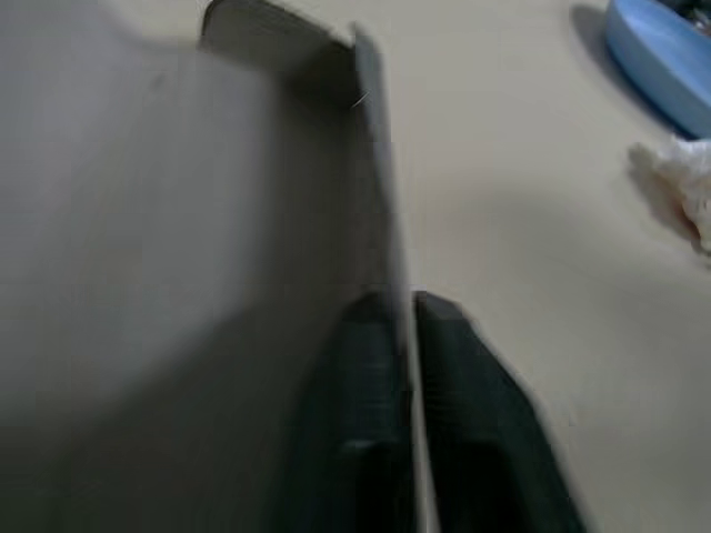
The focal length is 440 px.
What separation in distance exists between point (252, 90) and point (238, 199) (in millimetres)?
47

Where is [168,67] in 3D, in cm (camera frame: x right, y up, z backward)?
(-6.0, 6.4, -13.8)

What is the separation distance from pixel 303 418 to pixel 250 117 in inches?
4.17

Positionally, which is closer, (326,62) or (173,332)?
(173,332)

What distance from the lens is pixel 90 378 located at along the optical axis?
0.083 m

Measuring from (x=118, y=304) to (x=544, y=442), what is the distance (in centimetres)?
8.5

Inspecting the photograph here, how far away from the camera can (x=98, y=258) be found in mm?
96

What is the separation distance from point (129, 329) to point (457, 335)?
66 millimetres

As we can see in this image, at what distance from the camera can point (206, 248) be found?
10.8 cm

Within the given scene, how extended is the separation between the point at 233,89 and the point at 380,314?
3.94 inches

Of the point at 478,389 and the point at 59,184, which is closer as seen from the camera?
the point at 478,389

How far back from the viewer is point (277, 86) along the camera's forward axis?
150 millimetres

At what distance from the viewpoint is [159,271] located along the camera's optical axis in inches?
3.93

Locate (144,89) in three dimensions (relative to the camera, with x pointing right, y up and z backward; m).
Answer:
(-0.063, 0.053, -0.129)

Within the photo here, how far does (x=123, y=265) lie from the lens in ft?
0.319

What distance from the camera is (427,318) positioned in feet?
0.264

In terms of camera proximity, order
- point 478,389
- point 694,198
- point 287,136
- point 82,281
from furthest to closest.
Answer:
point 694,198
point 287,136
point 82,281
point 478,389

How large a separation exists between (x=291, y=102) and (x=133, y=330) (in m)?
0.094

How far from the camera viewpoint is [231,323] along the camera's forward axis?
0.100 metres

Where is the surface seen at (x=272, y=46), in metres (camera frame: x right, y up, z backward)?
(-0.028, 0.074, -0.145)

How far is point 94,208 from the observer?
102 mm

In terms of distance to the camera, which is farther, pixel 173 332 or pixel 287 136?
pixel 287 136

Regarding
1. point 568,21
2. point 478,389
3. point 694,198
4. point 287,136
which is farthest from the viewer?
point 568,21
